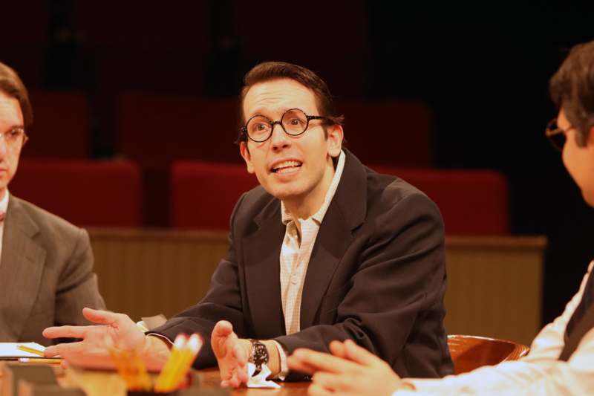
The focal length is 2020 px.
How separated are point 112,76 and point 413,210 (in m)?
6.87

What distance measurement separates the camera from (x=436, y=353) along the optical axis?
482cm

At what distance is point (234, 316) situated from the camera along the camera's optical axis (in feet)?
17.2

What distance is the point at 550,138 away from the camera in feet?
13.1

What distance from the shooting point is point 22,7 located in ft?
37.2

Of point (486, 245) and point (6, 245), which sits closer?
point (6, 245)

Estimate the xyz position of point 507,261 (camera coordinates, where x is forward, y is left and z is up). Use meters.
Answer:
(8.79, -0.92, -0.28)

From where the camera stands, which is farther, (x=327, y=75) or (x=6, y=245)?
(x=327, y=75)

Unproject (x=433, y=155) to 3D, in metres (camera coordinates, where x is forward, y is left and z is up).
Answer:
(11.85, -0.80, 0.25)

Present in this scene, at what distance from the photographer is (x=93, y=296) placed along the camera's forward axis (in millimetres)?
6035

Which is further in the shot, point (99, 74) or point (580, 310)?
point (99, 74)

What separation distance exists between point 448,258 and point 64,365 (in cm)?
485

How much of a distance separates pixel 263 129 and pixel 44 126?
5211 millimetres

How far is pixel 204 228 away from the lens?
354 inches

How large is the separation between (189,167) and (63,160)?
678mm

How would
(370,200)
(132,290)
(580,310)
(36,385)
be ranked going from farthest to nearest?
(132,290) > (370,200) > (580,310) > (36,385)

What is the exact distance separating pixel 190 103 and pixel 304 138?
550 centimetres

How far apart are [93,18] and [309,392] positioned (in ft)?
26.9

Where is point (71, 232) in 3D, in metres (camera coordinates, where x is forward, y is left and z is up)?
(6.13, 0.68, -0.11)

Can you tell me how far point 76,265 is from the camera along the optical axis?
239 inches

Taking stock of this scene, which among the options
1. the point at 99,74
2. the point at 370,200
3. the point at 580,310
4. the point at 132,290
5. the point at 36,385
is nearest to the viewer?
the point at 36,385

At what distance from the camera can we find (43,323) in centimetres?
587

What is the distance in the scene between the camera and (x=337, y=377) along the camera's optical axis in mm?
3504
